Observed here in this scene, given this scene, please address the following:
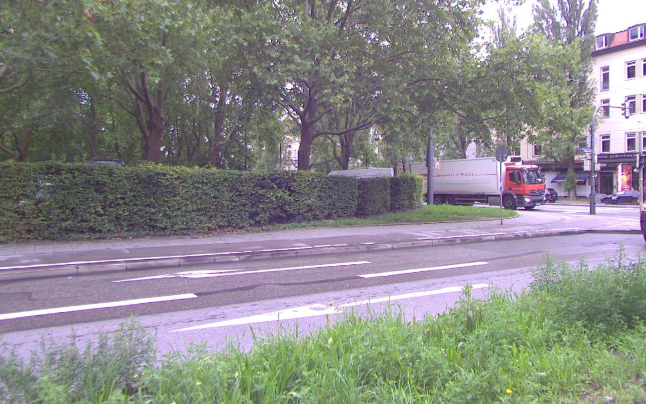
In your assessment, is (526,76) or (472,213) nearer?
(526,76)

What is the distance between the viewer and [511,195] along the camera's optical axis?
107 ft

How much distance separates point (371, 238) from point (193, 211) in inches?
200

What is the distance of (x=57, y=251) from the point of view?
30.9 feet

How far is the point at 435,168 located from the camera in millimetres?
38272

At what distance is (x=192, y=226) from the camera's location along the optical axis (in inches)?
527

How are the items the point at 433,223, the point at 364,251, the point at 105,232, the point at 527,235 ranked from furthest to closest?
the point at 433,223 > the point at 527,235 > the point at 105,232 > the point at 364,251

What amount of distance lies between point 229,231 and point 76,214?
3.90m

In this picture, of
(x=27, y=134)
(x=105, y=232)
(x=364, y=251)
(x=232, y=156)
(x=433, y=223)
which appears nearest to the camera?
(x=364, y=251)

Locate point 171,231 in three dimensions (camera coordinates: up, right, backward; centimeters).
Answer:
(-77, -416, -1277)

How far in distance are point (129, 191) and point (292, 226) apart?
192 inches

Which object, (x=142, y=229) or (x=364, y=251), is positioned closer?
(x=364, y=251)

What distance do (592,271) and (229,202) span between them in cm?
1024

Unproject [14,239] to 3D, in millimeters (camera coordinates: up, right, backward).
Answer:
(-829, -7128, -10741)

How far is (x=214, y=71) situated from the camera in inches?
730

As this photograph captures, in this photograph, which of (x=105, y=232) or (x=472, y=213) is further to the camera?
(x=472, y=213)

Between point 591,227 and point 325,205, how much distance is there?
31.1 feet

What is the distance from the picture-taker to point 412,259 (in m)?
9.75

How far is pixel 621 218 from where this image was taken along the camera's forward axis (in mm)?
19419

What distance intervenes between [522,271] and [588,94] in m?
58.2

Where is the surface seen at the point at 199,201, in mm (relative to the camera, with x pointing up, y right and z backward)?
(26, -3503, -13218)

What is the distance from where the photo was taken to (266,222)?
14.7 m

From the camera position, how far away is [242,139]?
178 ft
